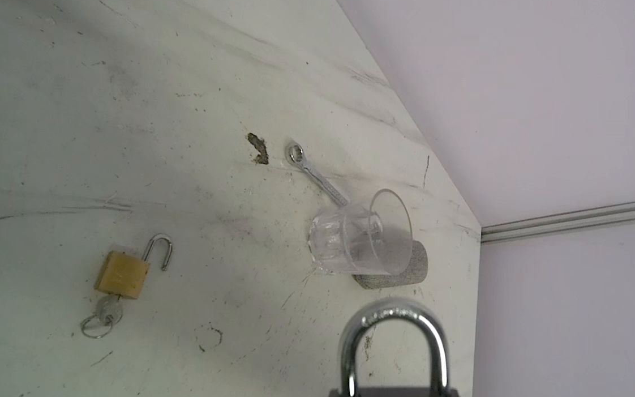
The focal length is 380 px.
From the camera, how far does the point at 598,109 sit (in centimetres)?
55.3

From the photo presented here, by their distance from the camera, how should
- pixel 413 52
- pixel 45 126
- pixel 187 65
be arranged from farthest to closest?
pixel 413 52 > pixel 187 65 > pixel 45 126

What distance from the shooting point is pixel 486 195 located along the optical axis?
79.2 cm

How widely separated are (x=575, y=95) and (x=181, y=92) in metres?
0.561

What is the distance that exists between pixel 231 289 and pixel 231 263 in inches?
0.81

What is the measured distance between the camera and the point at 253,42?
42.2 centimetres

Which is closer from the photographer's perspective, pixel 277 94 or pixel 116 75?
pixel 116 75

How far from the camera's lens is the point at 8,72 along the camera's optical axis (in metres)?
0.274

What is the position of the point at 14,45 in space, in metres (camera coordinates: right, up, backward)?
(-0.176, 0.086, -0.280)

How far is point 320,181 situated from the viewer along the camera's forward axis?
1.480 ft

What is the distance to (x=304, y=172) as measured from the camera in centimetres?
44.0

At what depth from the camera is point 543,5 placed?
476 millimetres

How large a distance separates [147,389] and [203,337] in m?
0.048

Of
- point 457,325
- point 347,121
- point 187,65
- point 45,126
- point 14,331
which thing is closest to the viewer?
point 14,331

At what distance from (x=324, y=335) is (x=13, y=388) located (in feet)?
0.805

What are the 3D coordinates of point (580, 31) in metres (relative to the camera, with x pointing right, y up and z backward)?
(0.366, 0.220, -0.479)

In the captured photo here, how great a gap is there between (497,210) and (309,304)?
0.590 metres

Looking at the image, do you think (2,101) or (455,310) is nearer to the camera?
(2,101)

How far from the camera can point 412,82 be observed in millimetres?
636

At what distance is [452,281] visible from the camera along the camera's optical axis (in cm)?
67.6

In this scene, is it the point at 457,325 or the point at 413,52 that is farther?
the point at 457,325

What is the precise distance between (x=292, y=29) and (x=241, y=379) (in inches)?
13.98

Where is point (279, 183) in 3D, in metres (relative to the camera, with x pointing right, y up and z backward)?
(-0.034, 0.013, -0.411)
